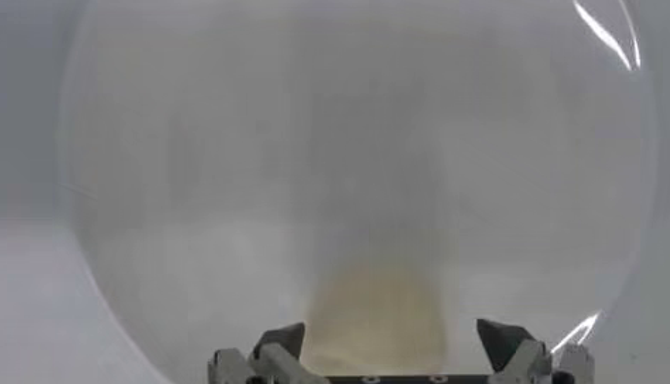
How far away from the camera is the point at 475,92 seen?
263 mm

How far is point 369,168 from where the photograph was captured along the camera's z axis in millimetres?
258

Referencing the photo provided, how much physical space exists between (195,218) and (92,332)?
0.08 meters

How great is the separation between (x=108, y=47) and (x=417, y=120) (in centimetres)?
15.5

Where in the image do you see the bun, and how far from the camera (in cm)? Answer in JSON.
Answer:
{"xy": [376, 311], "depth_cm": 26.4}

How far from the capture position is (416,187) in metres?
0.26

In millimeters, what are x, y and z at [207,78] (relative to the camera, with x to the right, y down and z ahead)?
(-63, -56, 241)

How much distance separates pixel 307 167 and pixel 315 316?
8.3 centimetres

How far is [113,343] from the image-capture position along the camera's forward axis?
9.78 inches

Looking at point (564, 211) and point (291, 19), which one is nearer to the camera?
point (291, 19)

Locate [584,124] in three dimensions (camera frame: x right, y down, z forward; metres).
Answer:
(0.148, -0.040, 0.267)

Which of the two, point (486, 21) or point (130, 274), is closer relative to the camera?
point (130, 274)

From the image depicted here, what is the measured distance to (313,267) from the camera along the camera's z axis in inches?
10.09

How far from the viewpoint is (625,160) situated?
0.27 m

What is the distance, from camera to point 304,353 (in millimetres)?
258

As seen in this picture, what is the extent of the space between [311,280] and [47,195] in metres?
0.14

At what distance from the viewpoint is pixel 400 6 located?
0.830 feet

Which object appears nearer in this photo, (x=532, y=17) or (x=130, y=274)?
(x=130, y=274)
